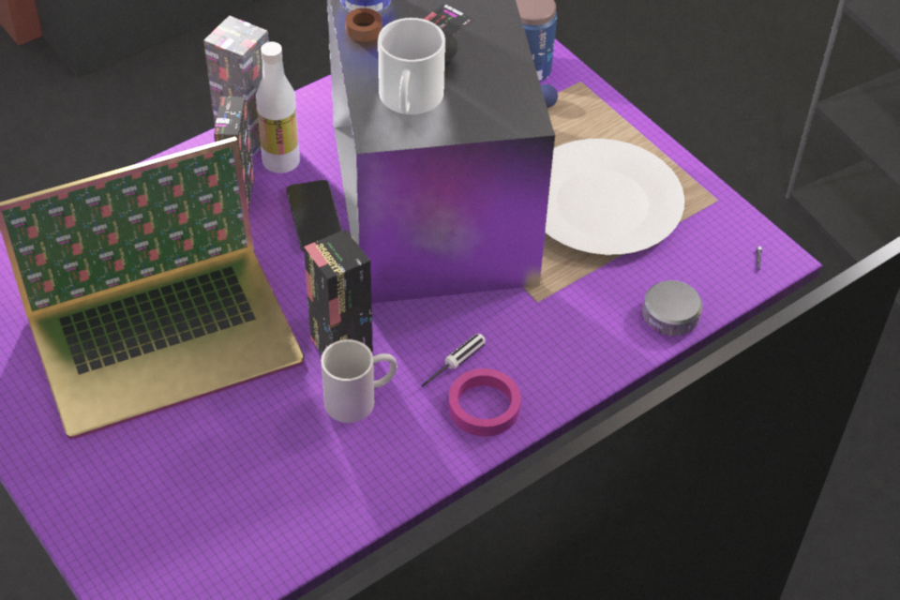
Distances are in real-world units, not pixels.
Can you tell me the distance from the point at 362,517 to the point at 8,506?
1355 millimetres

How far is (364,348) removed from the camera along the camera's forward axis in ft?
6.77

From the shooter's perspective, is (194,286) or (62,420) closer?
(62,420)

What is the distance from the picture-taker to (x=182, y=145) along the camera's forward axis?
8.015 feet

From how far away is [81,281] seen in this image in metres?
2.19

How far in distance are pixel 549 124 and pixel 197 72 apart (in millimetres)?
2110

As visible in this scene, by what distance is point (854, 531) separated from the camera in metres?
3.10

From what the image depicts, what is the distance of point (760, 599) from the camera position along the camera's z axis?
282.1 centimetres

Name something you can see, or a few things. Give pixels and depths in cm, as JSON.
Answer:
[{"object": "screwdriver", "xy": [460, 354], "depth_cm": 215.3}, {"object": "can", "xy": [672, 307], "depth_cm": 219.9}]

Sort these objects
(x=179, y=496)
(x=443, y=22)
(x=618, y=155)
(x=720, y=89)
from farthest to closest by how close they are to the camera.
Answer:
(x=720, y=89) > (x=618, y=155) > (x=443, y=22) > (x=179, y=496)

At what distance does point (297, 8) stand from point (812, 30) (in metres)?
1.41

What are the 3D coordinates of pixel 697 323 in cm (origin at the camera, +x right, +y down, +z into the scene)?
(36.5, 3.5, 221.7)

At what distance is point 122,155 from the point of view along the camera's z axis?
12.329 ft

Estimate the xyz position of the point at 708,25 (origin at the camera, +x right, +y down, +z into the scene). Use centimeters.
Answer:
(70.8, -75.2, 413.3)

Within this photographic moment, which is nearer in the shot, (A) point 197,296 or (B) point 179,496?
(B) point 179,496

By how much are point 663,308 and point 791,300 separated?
54.68 inches

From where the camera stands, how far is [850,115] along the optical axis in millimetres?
3455

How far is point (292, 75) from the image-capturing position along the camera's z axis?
13.003 ft
